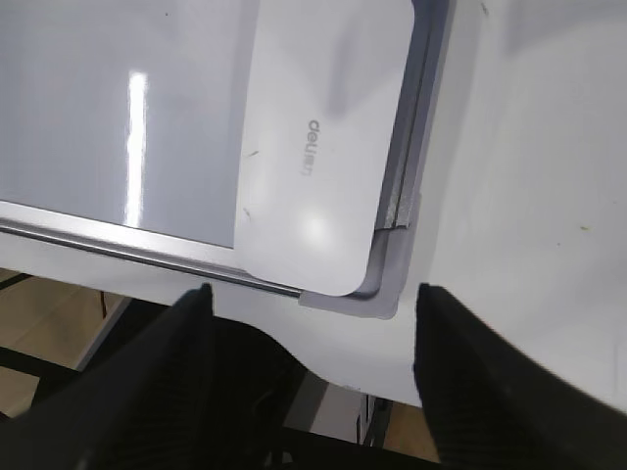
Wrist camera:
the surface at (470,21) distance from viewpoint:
21.0 centimeters.
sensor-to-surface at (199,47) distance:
23.1 centimeters.
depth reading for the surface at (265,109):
19.6 centimeters.
